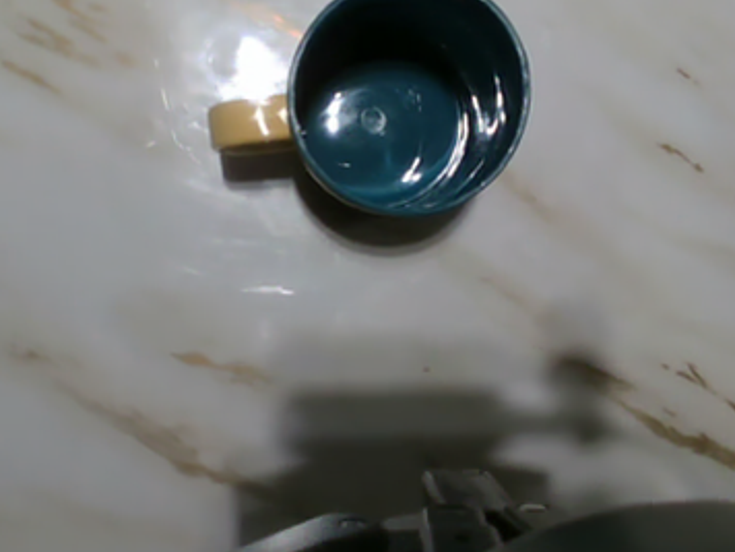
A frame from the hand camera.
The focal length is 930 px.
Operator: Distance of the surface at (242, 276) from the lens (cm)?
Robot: Looks like 42.1 centimeters.
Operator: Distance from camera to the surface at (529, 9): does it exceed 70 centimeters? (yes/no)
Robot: no
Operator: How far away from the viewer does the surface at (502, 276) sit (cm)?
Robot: 43.2 centimeters, roughly.
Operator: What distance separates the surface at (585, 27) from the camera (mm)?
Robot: I'd say 429 millimeters.
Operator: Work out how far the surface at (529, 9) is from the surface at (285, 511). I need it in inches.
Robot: 10.0 inches
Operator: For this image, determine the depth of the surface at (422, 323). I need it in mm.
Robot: It's 430 millimeters away.
